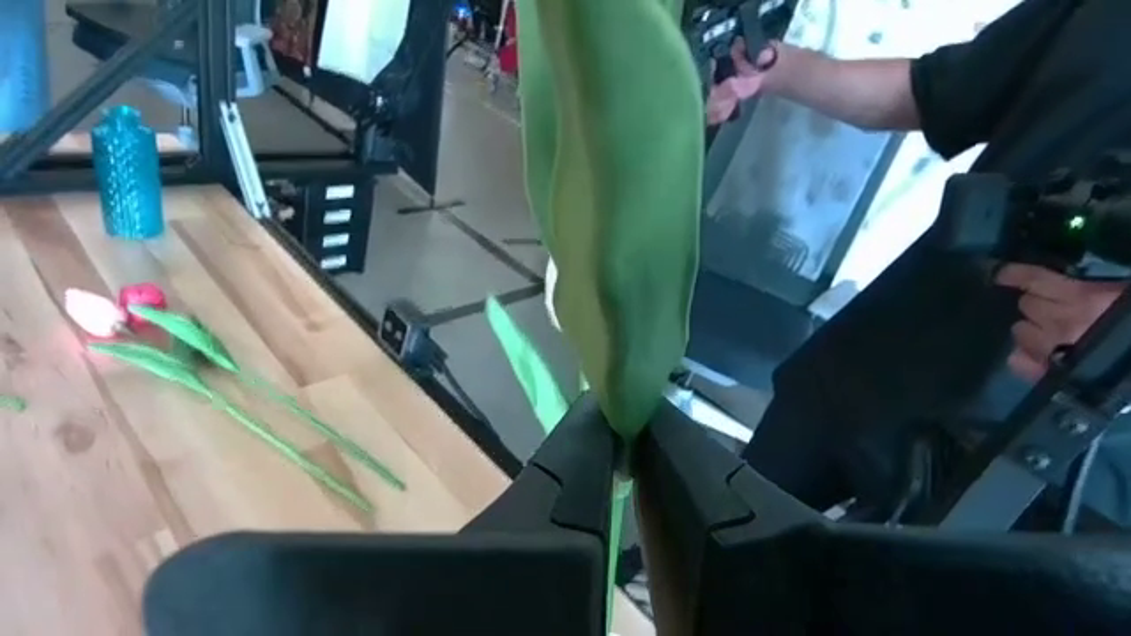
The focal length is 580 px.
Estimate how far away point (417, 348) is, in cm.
56.1
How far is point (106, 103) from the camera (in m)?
0.65
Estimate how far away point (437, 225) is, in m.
2.76
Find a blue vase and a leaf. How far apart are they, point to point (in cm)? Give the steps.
Blue vase: pixel (124, 140), depth ≈ 58.0 cm
Leaf: pixel (186, 329), depth ≈ 50.3 cm
Difference in the image plane ≈ 22.5 cm
Depth difference = 58.0 − 50.3 = 7.7 cm
Distance = √(difference in the image plane² + depth difference²) = √(22.5² + 7.7²) = 23.8 cm
